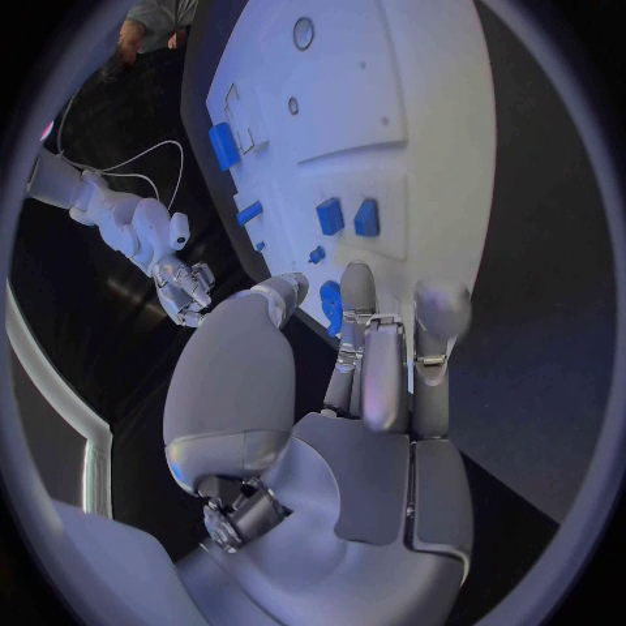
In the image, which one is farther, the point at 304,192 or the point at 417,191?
the point at 304,192

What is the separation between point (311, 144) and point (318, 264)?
0.410 ft

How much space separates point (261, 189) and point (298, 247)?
0.086 metres

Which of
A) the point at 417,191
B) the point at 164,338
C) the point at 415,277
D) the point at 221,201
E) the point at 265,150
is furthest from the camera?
the point at 164,338

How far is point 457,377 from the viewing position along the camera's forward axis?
0.149 meters

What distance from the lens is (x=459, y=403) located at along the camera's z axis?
0.531 ft

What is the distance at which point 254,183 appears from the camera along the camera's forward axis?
226 millimetres

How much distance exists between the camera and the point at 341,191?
5.14 inches

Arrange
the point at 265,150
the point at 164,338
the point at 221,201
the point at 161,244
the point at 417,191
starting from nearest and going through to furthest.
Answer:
the point at 417,191
the point at 265,150
the point at 161,244
the point at 221,201
the point at 164,338

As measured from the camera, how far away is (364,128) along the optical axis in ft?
0.283

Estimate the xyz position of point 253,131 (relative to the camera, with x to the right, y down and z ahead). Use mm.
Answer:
(-66, -157, 144)

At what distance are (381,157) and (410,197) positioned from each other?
29mm

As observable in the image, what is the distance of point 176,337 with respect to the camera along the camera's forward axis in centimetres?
114.8

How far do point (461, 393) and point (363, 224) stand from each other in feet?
0.602

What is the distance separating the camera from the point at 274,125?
137 millimetres

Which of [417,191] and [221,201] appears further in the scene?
[221,201]

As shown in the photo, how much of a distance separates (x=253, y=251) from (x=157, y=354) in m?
1.314

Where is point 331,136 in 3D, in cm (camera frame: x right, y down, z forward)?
(1.2, -10.4, 10.4)

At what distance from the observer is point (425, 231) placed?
103 millimetres

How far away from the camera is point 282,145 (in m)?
0.149

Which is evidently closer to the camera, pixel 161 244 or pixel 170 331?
pixel 161 244

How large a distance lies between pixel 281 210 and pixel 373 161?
14.6 centimetres

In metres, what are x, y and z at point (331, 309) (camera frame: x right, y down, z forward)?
(0.022, -0.005, 0.238)
